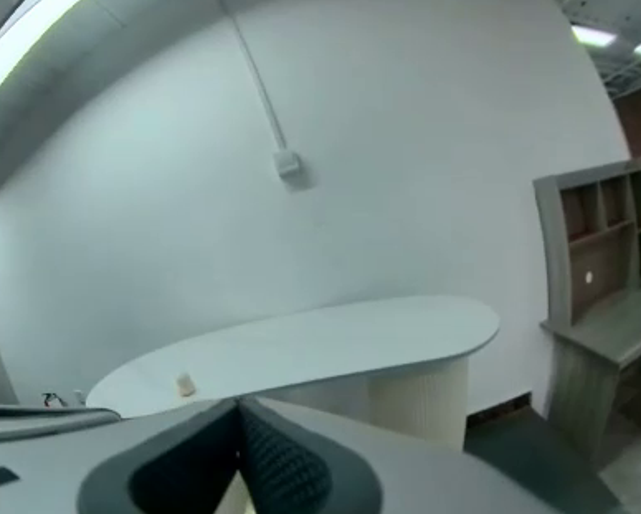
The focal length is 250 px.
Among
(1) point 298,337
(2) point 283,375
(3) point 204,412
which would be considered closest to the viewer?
(3) point 204,412

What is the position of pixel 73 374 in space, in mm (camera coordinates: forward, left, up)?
(994, 1565, -792)

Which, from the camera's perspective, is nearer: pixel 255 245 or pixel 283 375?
pixel 283 375

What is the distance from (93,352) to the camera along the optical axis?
987 mm

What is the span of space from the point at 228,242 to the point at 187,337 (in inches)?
19.64

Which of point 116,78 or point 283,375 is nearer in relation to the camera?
point 283,375

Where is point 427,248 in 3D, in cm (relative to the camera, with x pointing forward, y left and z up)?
(99.1, -41.2, 3.3)

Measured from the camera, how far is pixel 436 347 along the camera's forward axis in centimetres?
51.5

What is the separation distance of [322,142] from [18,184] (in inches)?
80.20

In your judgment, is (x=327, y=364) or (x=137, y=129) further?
(x=137, y=129)

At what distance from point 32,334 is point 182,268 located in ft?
5.045

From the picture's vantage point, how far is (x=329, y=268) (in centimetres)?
98.7

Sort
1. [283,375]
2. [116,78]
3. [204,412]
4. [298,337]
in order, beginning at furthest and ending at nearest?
[116,78] → [298,337] → [283,375] → [204,412]

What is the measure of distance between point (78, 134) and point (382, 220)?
1641 millimetres

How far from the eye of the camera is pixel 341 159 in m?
0.963

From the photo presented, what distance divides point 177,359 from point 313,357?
481mm

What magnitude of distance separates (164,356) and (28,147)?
1.783 m

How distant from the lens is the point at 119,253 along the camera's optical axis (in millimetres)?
954

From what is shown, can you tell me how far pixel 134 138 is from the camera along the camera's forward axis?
0.916 metres

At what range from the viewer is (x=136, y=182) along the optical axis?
36.72 inches

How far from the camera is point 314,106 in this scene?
94.5 cm

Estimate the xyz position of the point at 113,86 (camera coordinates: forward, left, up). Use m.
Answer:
(0.883, 1.017, 0.966)

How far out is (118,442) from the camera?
0.047 m
